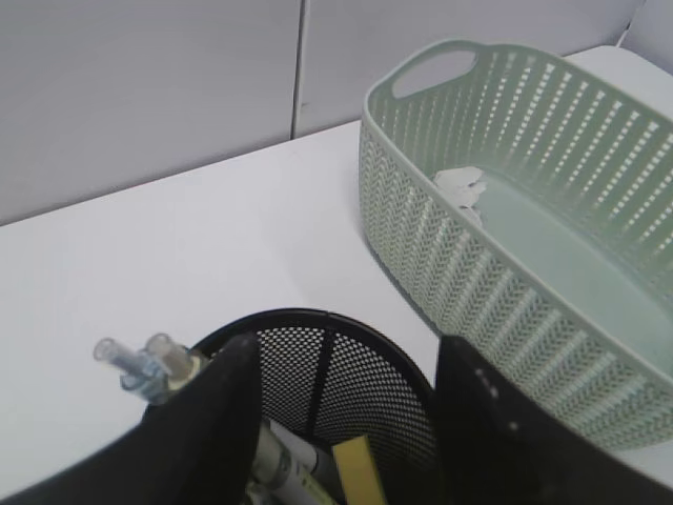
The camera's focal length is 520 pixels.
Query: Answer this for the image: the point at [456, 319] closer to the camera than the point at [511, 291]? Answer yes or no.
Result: No.
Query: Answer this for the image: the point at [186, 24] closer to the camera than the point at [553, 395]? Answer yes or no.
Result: No.
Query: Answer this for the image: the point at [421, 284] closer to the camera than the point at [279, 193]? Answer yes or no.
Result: Yes.
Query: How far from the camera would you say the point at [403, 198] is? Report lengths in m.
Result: 0.237 meters.
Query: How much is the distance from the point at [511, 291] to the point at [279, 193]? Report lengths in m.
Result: 0.168 meters.
